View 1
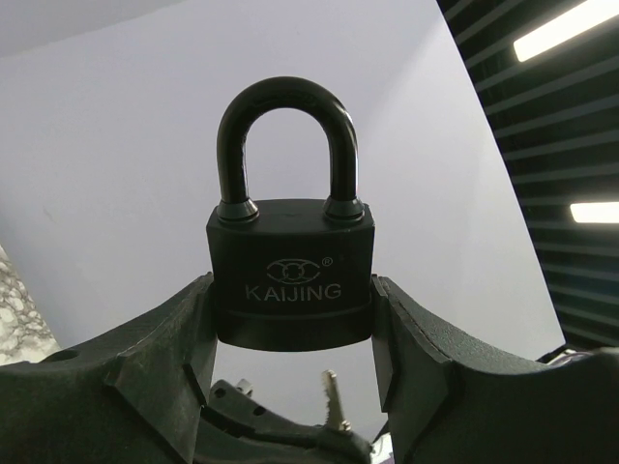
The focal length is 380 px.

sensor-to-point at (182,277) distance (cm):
70
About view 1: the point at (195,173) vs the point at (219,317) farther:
point at (195,173)
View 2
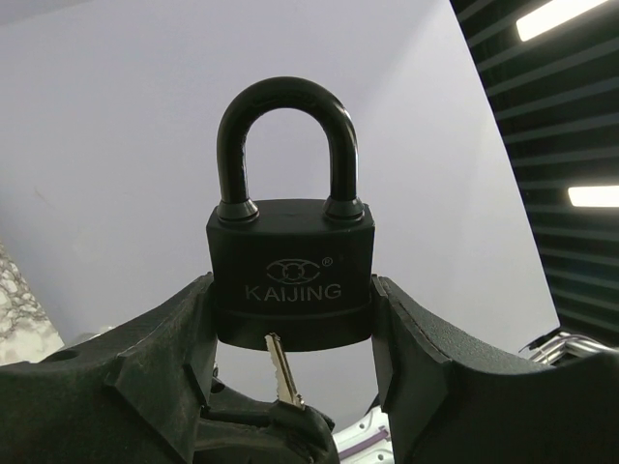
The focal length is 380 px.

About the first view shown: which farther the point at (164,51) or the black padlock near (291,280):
point at (164,51)
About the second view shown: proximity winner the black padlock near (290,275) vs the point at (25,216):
black padlock near (290,275)
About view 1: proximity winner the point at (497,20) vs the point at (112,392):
point at (112,392)
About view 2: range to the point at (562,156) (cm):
196
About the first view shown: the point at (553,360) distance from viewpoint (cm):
87
